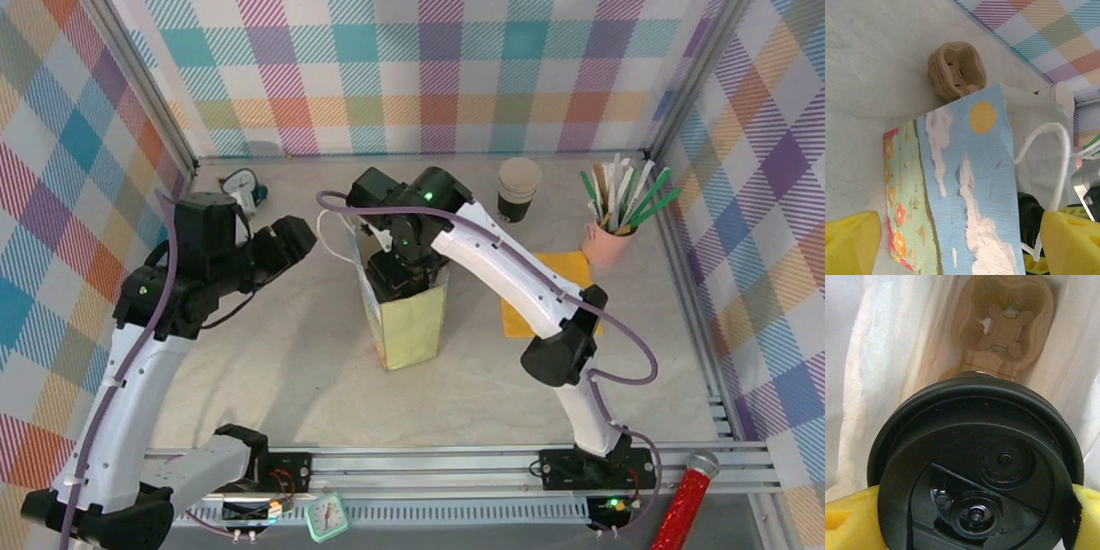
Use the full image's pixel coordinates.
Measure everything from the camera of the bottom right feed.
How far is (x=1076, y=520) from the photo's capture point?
73 millimetres

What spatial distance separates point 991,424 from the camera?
70 mm

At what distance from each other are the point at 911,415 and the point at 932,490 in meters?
0.03

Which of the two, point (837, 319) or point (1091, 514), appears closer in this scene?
point (1091, 514)

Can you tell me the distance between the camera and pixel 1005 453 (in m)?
0.08

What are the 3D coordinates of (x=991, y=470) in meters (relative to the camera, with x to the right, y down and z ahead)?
(0.011, 0.021, 0.081)

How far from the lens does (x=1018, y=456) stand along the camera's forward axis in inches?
3.09

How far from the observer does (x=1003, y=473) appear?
0.266 ft

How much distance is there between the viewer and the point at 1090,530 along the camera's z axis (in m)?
0.07

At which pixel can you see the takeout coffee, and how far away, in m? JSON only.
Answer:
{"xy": [977, 470], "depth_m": 0.079}

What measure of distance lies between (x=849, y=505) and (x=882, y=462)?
20 mm

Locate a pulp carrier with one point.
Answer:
[1005,321]

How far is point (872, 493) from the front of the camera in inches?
3.30

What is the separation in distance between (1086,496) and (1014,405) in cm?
4.0

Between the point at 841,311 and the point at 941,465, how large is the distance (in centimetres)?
30.3

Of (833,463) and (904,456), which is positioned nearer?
(904,456)

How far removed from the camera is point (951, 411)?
3.03 inches

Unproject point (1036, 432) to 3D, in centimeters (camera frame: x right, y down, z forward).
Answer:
(2.5, 0.7, 7.5)
